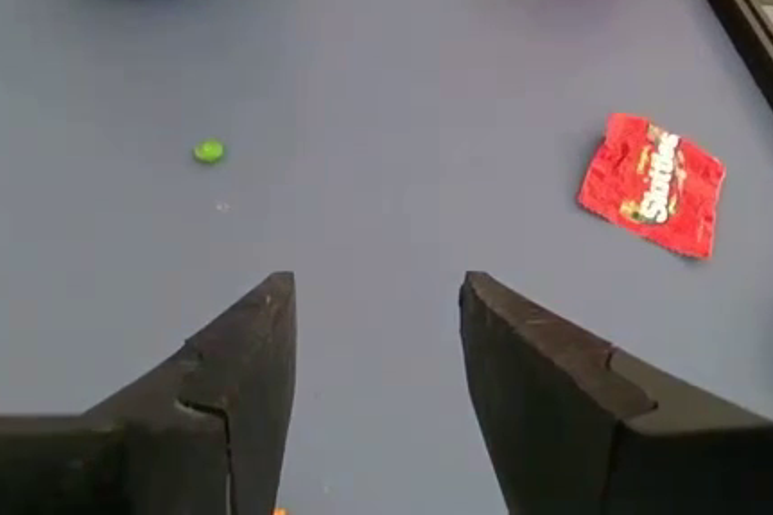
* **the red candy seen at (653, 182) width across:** 7 centimetres
